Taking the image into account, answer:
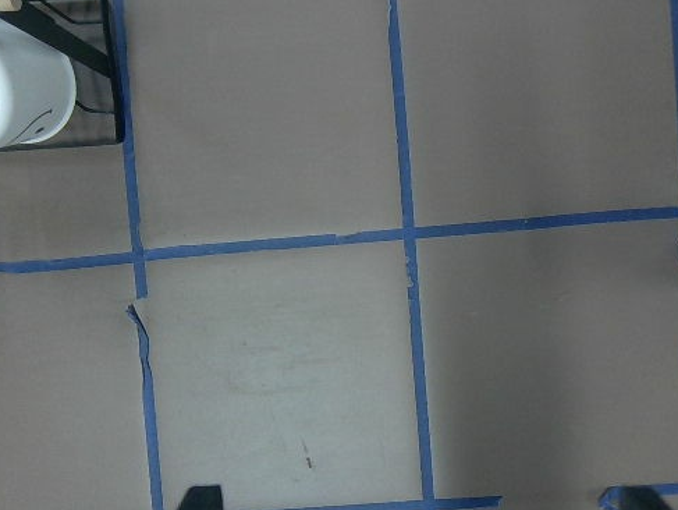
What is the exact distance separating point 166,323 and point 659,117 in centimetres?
46.3

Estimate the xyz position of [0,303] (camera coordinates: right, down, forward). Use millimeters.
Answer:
(-302, 43, 589)

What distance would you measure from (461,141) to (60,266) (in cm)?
37.1

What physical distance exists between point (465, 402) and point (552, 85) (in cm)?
28.3

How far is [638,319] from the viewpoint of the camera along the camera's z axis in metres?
0.54

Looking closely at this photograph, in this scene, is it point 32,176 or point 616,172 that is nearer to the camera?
point 616,172

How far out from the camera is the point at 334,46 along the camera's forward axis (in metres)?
0.57

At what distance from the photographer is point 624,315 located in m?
0.54

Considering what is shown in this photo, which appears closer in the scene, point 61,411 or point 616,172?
point 616,172

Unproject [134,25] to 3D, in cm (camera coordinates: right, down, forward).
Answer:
(-18.0, -20.2, 58.1)

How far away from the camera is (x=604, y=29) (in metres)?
0.55

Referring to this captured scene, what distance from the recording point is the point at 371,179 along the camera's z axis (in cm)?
56.4

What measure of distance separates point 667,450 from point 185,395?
421mm

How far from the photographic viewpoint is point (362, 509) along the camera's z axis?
56.1 cm

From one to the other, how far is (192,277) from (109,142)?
14.0 centimetres

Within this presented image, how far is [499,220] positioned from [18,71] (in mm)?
380

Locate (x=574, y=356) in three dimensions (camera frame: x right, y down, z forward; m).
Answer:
(0.203, 0.087, 0.548)

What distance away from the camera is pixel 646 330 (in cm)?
54.3

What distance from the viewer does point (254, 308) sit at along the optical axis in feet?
1.87

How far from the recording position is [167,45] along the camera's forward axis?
0.58m

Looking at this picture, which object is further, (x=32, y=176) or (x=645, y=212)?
(x=32, y=176)
